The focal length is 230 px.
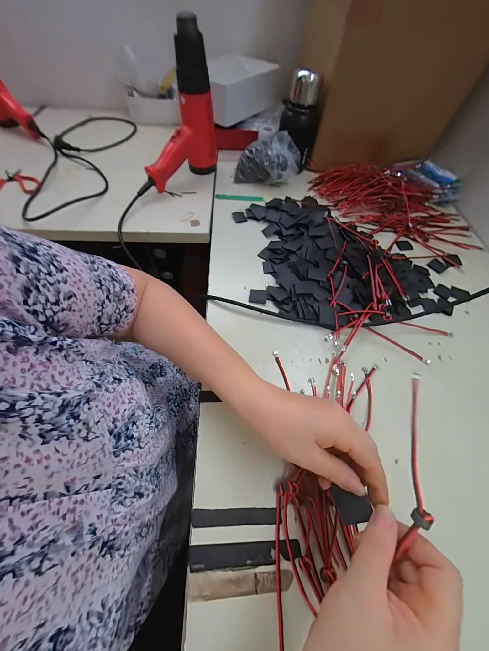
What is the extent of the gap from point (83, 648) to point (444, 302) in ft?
1.96

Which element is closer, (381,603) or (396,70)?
(381,603)

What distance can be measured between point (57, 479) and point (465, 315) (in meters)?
0.59

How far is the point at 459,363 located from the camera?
35.8cm

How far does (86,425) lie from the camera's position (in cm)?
18.8

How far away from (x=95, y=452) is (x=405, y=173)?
790 millimetres

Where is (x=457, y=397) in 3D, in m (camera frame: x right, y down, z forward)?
(0.310, 0.105, 0.332)

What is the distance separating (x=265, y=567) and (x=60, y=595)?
177mm

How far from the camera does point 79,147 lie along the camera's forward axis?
59.6cm

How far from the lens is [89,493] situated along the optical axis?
17.9cm

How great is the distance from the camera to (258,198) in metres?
0.54

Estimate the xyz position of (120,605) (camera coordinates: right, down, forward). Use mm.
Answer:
(-105, 237, 193)

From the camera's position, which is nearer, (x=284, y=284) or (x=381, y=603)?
(x=381, y=603)

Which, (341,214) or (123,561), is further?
(341,214)

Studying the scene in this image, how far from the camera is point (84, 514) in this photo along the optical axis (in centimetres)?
17.5

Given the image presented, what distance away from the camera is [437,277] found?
442 millimetres

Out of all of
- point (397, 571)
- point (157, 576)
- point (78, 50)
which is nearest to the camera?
point (397, 571)

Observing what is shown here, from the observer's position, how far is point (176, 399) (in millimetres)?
435

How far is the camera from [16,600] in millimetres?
138

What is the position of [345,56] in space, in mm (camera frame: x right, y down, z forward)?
(182, -486, 413)

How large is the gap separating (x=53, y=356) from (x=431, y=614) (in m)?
0.32

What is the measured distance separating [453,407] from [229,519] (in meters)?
0.34

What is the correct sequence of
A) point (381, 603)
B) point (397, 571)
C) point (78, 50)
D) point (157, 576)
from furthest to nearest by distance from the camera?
point (78, 50), point (157, 576), point (397, 571), point (381, 603)
